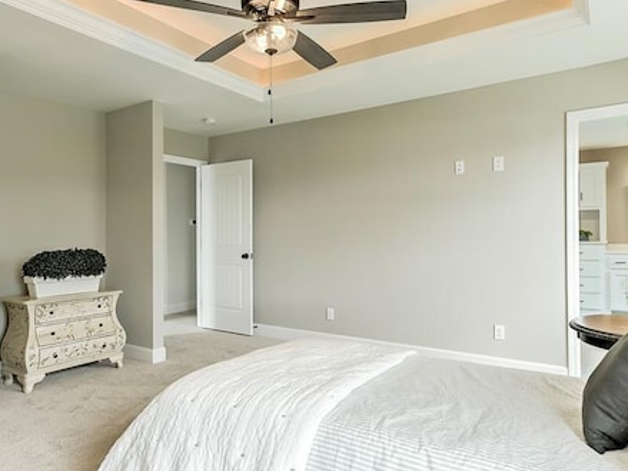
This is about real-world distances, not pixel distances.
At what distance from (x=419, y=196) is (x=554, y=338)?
1583 mm

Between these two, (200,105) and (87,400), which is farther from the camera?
(200,105)

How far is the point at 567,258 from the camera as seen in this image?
11.7ft

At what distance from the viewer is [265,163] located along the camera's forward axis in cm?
527

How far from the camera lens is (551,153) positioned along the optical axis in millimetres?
3631

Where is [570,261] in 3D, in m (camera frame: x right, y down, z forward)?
(1.94, 0.19, 3.56)

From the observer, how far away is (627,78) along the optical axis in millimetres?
3363

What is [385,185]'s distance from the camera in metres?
4.44

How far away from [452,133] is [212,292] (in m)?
3.32

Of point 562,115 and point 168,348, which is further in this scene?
point 168,348

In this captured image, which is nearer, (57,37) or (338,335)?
(57,37)

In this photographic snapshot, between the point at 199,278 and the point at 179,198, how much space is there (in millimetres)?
1947

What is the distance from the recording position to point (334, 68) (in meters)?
3.80

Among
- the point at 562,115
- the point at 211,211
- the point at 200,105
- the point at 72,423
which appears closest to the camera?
the point at 72,423

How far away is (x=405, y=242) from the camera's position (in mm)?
4329

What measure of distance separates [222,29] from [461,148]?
2.23m

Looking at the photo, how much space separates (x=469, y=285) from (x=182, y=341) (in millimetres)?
3012

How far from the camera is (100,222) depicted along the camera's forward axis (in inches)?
177

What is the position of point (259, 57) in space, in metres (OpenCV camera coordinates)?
(-0.50, -1.62, 4.14)

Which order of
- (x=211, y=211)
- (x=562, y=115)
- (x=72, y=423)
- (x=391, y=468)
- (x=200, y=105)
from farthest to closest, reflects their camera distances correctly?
(x=211, y=211), (x=200, y=105), (x=562, y=115), (x=72, y=423), (x=391, y=468)

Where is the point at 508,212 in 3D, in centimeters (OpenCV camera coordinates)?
(160, -19, 383)

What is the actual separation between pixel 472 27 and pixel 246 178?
286cm

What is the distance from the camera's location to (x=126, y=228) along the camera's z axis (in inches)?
171
